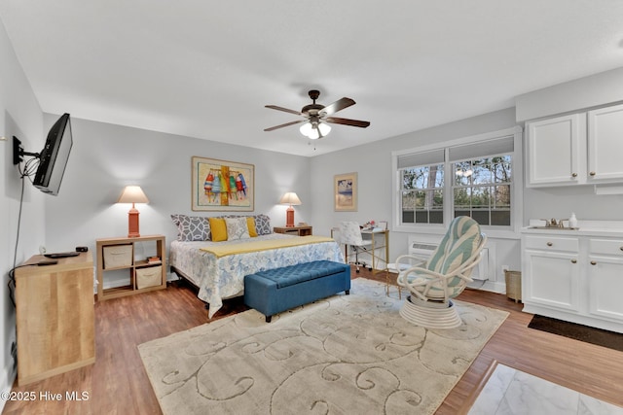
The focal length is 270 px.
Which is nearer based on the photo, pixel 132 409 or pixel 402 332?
pixel 132 409

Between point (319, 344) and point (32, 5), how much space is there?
3182 mm

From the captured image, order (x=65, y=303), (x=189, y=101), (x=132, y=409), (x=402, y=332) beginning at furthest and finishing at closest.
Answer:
(x=189, y=101) → (x=402, y=332) → (x=65, y=303) → (x=132, y=409)

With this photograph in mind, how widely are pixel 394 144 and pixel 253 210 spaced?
3.07m

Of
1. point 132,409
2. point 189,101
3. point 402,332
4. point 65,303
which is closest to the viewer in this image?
point 132,409

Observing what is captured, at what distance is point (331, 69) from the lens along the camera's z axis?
8.30 feet

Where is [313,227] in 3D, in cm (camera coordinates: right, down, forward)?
(6, 50, 657)

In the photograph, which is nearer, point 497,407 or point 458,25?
point 497,407

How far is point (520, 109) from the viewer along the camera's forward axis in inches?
125

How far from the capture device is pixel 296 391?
174cm

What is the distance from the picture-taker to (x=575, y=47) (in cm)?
224

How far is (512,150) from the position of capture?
3.60 metres

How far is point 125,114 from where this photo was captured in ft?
11.9

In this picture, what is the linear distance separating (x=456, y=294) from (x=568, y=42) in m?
2.37

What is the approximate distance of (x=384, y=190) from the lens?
5.05 meters

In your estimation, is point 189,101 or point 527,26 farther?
point 189,101

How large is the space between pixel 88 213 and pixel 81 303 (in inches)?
94.8

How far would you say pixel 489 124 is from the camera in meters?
3.74

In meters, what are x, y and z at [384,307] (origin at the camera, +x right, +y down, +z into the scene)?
(0.85, 1.18, 3.13)

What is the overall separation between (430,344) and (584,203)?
2.52 metres

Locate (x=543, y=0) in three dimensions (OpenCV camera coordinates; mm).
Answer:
(1506, -1345, 1735)

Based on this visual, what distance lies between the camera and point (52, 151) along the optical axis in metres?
1.98

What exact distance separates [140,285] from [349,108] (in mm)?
3827
